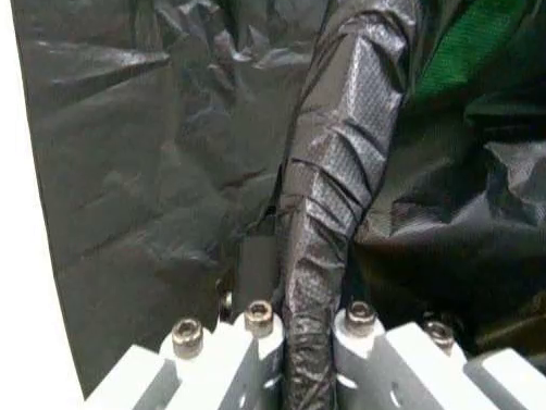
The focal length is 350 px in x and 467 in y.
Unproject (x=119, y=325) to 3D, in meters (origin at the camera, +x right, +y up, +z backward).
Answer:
(-0.123, -0.072, -0.274)

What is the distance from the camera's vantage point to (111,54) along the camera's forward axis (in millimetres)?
236

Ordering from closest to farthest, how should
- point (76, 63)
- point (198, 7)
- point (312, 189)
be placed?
point (312, 189) < point (76, 63) < point (198, 7)

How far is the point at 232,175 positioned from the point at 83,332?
0.529 feet

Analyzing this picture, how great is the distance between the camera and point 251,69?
12.58 inches

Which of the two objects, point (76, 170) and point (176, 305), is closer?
point (76, 170)

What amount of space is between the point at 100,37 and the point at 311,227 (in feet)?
0.64

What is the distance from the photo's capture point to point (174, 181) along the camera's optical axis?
305 mm

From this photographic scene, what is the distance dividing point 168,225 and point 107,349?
89 mm

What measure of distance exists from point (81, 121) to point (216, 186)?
13.0cm

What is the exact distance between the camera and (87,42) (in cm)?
21.9

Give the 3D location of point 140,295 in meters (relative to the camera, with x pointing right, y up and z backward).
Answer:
(-0.110, -0.056, -0.287)

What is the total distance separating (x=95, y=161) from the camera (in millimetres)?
245

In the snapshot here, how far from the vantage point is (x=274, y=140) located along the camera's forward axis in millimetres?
346

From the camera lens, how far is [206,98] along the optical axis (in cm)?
30.7

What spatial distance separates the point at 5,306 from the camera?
256 mm

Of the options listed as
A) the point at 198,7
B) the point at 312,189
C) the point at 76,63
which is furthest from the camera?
the point at 198,7

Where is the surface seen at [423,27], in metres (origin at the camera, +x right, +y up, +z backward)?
(0.046, 0.040, -0.112)

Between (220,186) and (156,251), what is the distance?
0.248 ft

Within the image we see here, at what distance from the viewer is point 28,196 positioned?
25.7cm

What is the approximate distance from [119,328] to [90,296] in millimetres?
32

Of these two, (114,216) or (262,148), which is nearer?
(114,216)

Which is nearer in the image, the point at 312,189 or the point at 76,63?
the point at 312,189
